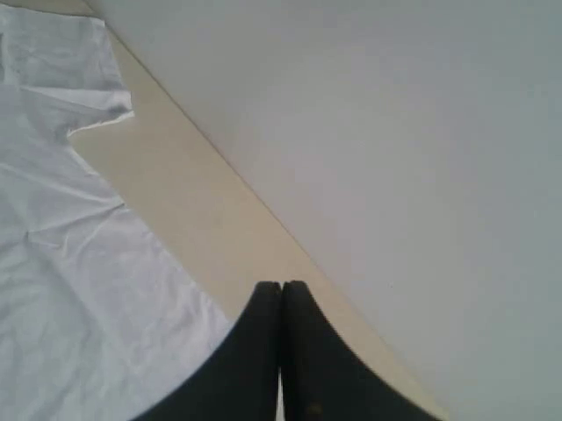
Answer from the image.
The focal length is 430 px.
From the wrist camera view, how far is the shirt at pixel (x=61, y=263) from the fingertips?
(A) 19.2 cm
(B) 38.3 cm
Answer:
B
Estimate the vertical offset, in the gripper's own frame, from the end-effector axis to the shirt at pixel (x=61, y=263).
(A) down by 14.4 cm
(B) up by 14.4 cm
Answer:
A
